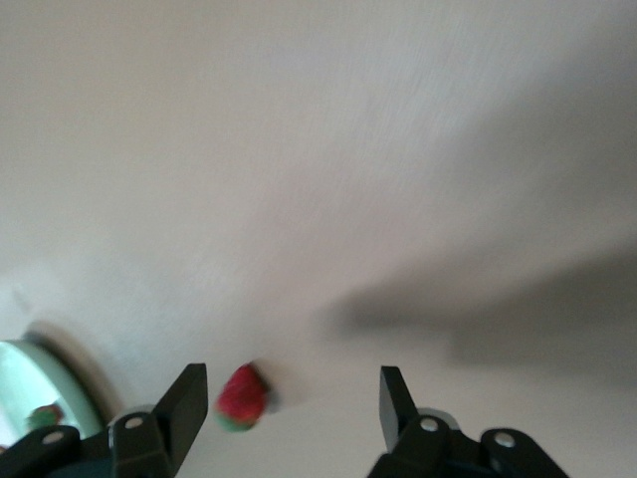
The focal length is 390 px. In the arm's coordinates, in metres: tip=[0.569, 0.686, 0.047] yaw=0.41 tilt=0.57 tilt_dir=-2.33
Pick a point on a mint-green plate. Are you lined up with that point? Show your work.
Mint-green plate: pixel (26, 382)
Where the gripper would land: (343, 330)
Error right in the image ≈ -0.357 m
Error up in the image ≈ -0.156 m
Image right, in the arm's axes = (cos(yaw), sin(yaw)) = (cos(0.41), sin(0.41)) = (0.917, 0.399)
Image up, in the arm's axes = (-sin(yaw), cos(yaw)) = (-0.399, 0.917)
Move = error right × image right + error up × image up = -0.357 × (0.917, 0.399) + (-0.156) × (-0.399, 0.917) = (-0.265, -0.285) m
New position = tip + move = (0.569, 0.686) + (-0.265, -0.285) = (0.304, 0.401) m
Distance to move = √((-0.265)² + (-0.285)²) = 0.389 m
Lined up (within 0.02 m)? 0.389 ≥ 0.02, so no
